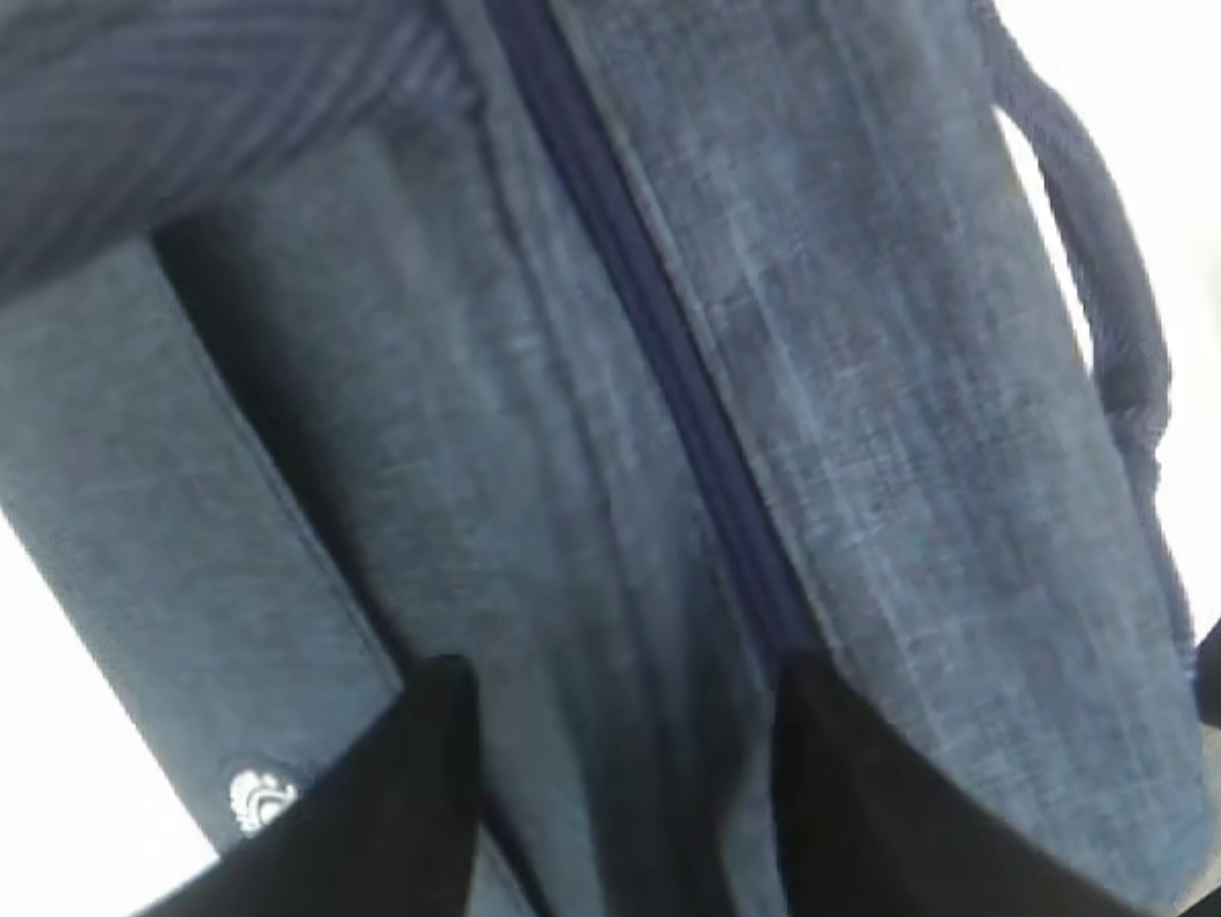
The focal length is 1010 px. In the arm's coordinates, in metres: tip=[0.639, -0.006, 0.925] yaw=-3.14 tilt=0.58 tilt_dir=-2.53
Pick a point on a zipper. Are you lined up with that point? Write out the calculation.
Zipper: pixel (778, 611)
Going straight down, the gripper lands at: (630, 728)
Gap right in the picture ~ 0.011 m
Gap up in the picture ~ 0.016 m
Picture right, in the arm's axes = (cos(yaw), sin(yaw)) = (cos(-3.14), sin(-3.14)) = (-1.000, -0.002)
Picture up, in the arm's axes = (-sin(yaw), cos(yaw)) = (0.002, -1.000)
Move = gap right * picture right + gap up * picture up = 0.011 * (-1.000, -0.002) + 0.016 * (0.002, -1.000) = (-0.011, -0.016) m
New position = tip + move = (0.639, -0.006) + (-0.011, -0.016) = (0.628, -0.022) m
Length of the move = sqrt((-0.011)**2 + (-0.016)**2) = 0.019 m
Lined up (within 0.02 m)? 0.019 < 0.02, so yes
